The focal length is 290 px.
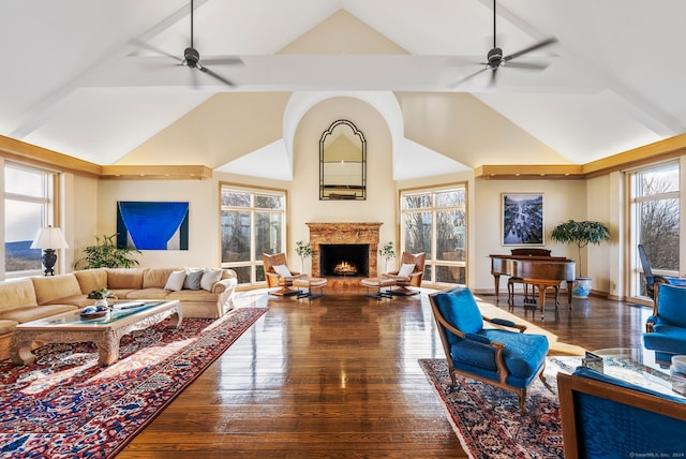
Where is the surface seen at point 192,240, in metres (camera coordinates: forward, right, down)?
(7.12, -3.65, 0.27)

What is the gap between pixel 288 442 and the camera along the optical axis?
2.13m

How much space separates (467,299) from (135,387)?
134 inches

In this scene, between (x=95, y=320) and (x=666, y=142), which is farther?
(x=666, y=142)

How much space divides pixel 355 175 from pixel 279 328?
5.27 m

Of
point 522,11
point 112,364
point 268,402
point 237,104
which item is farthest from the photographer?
point 237,104

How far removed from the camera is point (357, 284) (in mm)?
8156

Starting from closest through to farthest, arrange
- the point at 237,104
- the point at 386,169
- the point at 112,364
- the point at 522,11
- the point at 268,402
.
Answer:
1. the point at 268,402
2. the point at 112,364
3. the point at 522,11
4. the point at 237,104
5. the point at 386,169

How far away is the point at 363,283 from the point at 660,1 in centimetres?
607

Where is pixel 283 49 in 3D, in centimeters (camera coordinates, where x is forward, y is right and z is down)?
(684, -138, -418)

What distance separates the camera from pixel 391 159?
8.67m

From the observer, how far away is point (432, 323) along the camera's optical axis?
4836 millimetres

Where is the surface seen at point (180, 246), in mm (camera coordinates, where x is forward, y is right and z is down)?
(7102, -3926, 402)

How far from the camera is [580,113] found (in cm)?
567

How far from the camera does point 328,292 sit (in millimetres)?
7504

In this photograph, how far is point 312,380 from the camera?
3.00 meters

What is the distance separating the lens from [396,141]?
8.10m

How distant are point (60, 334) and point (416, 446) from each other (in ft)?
12.8

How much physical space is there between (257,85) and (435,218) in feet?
18.5

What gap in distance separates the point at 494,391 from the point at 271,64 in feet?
16.3

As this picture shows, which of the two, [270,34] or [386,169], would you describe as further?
[386,169]

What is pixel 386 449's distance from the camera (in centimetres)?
205
